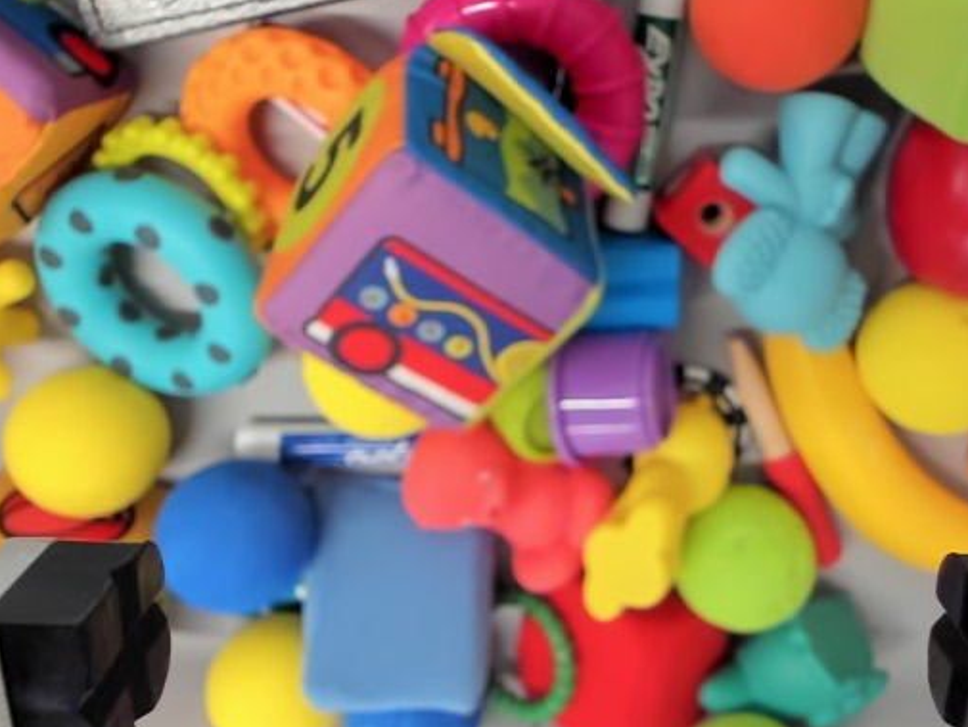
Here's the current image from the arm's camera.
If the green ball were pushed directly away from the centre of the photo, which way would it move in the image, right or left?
Right

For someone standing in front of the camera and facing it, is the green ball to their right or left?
Left

